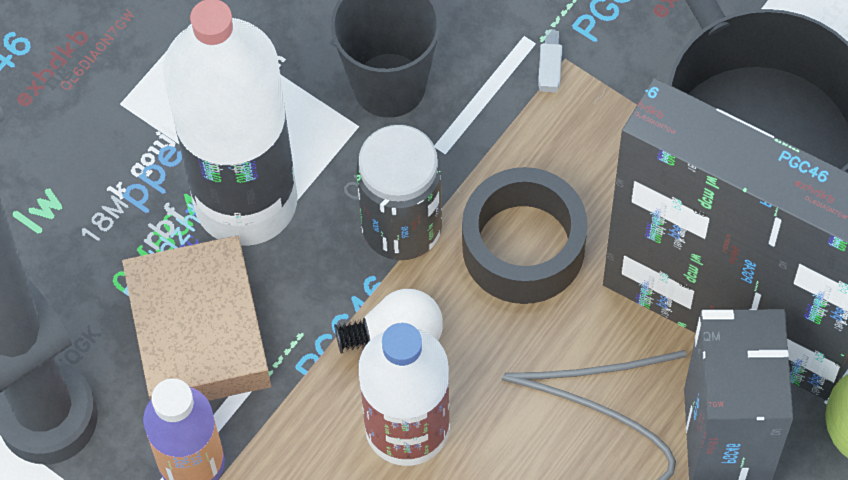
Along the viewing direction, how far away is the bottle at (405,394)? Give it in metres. 1.88m
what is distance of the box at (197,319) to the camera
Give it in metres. 2.03m
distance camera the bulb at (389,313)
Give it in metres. 2.01m
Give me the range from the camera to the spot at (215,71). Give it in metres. 1.86m
